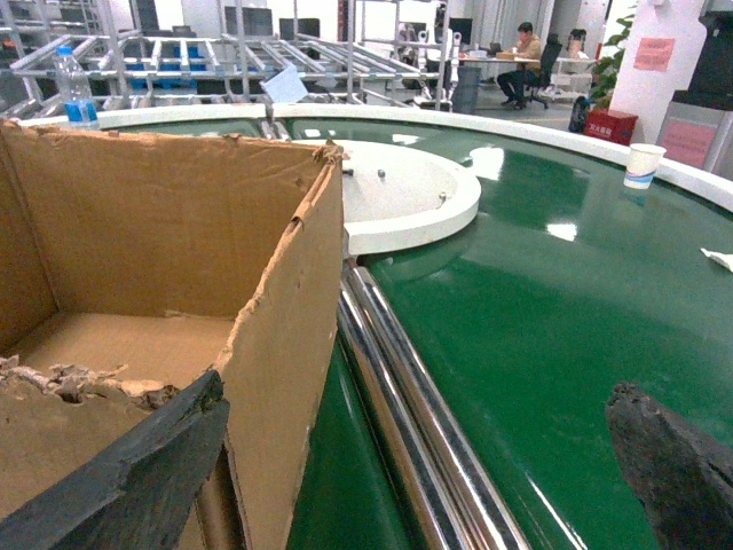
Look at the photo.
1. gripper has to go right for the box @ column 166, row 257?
no
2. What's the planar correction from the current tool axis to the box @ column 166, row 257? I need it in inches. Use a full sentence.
The gripper should go 8.8 inches to the left and 5.4 inches down.
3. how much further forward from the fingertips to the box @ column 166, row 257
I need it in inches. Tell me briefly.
13.1 inches along the approach axis.
